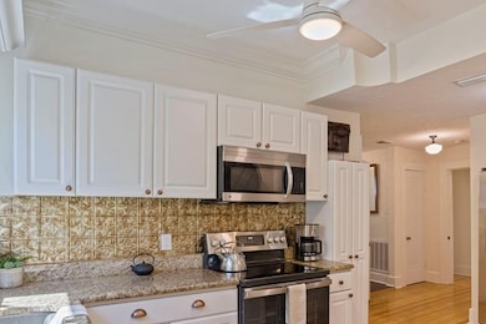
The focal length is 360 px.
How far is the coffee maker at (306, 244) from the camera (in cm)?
320.9
